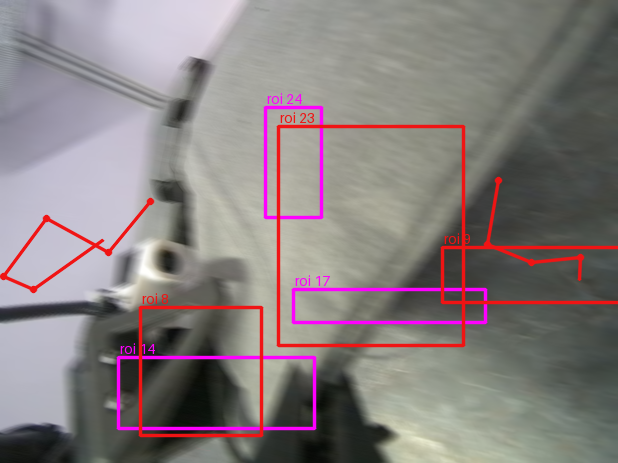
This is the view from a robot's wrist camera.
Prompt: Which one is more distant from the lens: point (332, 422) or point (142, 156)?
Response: point (142, 156)

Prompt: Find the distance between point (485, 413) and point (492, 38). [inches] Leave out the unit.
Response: 5.7

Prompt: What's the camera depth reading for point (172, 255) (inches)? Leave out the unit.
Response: 7.2

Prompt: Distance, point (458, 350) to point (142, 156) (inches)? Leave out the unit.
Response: 31.2

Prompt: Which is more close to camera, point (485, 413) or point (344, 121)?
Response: point (344, 121)

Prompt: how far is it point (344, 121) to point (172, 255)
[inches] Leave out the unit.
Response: 5.8

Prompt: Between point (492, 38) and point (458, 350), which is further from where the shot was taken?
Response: point (458, 350)

